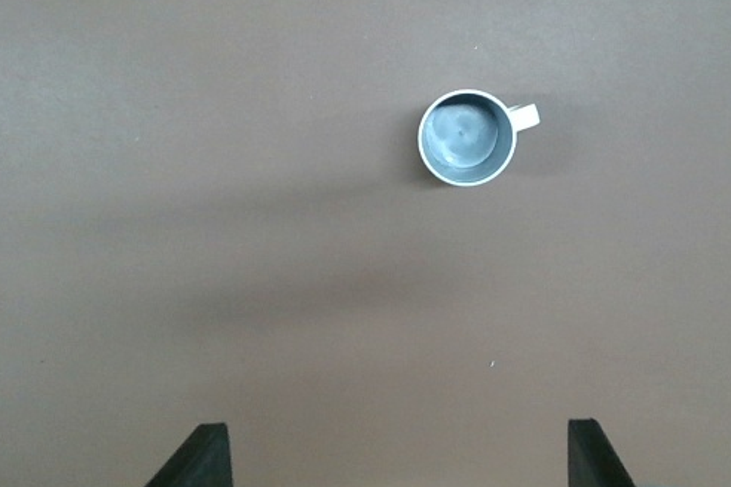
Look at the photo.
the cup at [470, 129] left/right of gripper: right
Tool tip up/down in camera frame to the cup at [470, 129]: up
